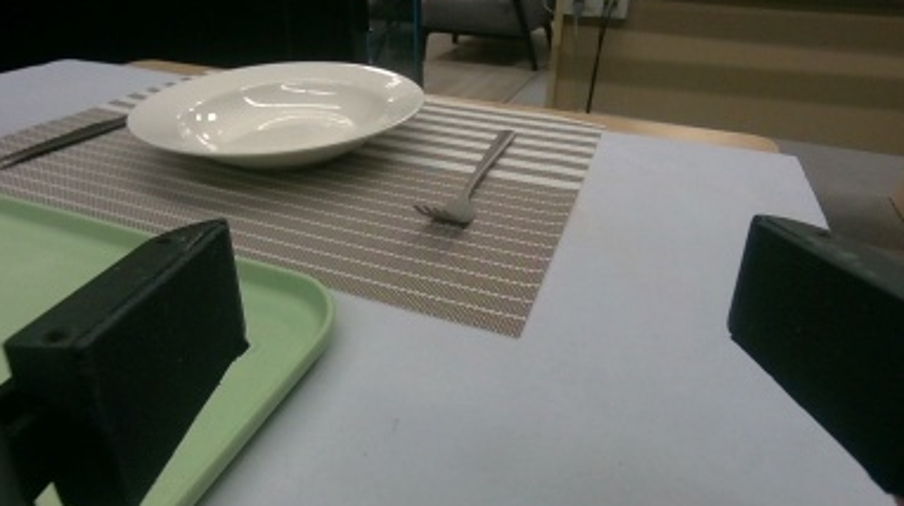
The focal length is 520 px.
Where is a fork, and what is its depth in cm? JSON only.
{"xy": [455, 211], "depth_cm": 31.0}
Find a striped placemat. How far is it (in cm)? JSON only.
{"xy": [325, 221], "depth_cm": 30.8}
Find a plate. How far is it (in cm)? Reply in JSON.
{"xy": [278, 114], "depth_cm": 44.2}
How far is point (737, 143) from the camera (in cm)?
47.1
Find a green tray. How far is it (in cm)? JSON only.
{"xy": [29, 251], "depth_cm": 27.2}
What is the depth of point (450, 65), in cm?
340.9
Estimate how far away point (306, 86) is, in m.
0.457
